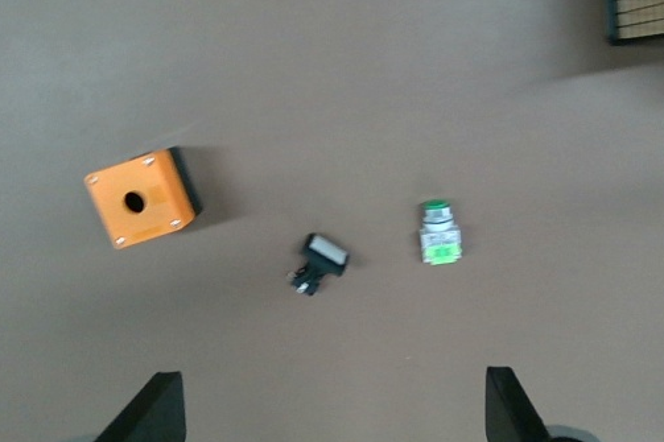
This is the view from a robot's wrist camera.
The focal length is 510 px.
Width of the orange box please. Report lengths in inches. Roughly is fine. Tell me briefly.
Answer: Roughly 3 inches.
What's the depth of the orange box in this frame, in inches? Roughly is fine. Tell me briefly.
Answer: About 20 inches.
